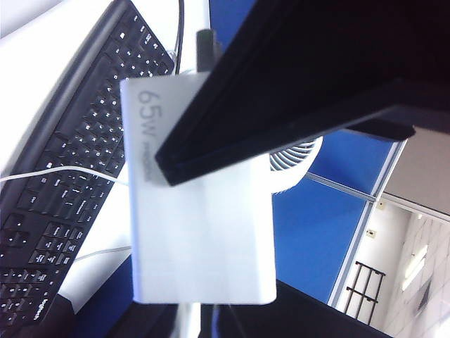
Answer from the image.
Sighting down the gripper, is the white power strip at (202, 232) within 30 millimetres of that line?
Yes
What's the along-axis gap between the gripper tips and the white power strip, in millimeters? A rough figure will do.
8
